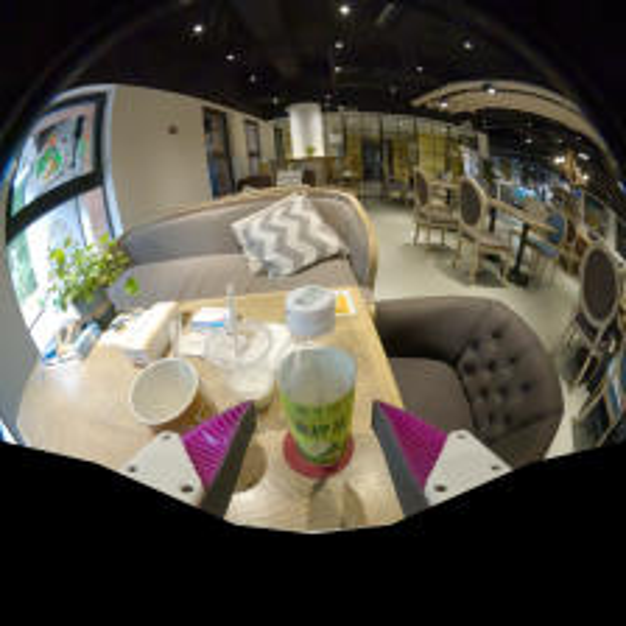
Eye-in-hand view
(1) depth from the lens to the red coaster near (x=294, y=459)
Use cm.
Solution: 25.8 cm.
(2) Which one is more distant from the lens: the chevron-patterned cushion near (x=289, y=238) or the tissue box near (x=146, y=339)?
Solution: The more distant is the chevron-patterned cushion.
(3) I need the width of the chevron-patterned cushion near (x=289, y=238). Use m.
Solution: About 0.344 m.
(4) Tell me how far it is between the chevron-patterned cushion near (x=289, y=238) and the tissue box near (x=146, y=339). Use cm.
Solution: I'd say 86.5 cm.
